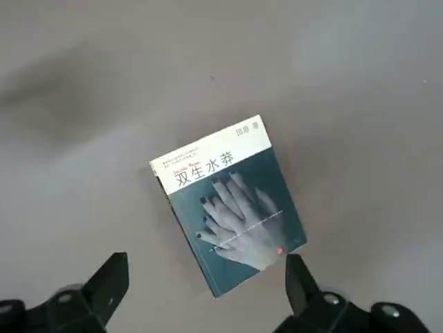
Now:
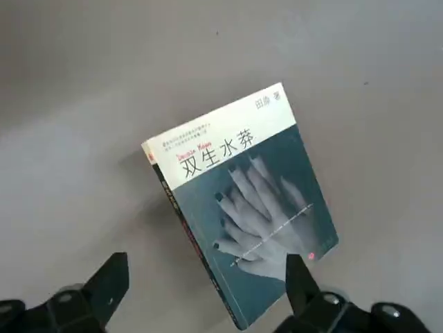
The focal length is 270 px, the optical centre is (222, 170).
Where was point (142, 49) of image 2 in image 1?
[154, 93]
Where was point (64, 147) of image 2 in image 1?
[101, 161]
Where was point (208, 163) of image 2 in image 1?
[196, 176]
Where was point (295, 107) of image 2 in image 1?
[273, 132]
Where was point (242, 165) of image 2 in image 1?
[223, 178]
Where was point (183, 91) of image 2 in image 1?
[183, 122]
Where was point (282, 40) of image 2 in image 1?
[265, 79]
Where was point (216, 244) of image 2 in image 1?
[199, 234]
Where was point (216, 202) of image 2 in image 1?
[201, 205]
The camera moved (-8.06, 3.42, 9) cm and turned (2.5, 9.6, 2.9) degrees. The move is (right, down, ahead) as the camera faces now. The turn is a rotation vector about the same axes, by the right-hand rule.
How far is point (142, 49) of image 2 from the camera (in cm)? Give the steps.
Match in image 1: (154, 93)
Lens distortion: small
Corrected for the turn = (154, 93) rotated by (-2.5, -9.6, -2.9) degrees = (101, 106)
Shift in y = 106 - 49 = 57 px
Pixels from centre = 106 - 170 = -64 px
Depth = (focal length * move down - pixels from centre * move ahead) / shift = (270 * 3.42 - (-64) * 9) / 57 = (923.4 - (-576)) / 57 = 1499.4 / 57 = 26.3 cm
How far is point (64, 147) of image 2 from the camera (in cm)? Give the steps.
Match in image 1: (101, 161)
Lens distortion: small
Corrected for the turn = (101, 161) rotated by (-2.5, -9.6, -2.9) degrees = (42, 180)
Shift in y = 180 - 147 = 33 px
Pixels from centre = 180 - 170 = 10 px
Depth = (focal length * move down - pixels from centre * move ahead) / shift = (270 * 3.42 - 10 * 9) / 33 = (923.4 - 90) / 33 = 833.4 / 33 = 25.3 cm
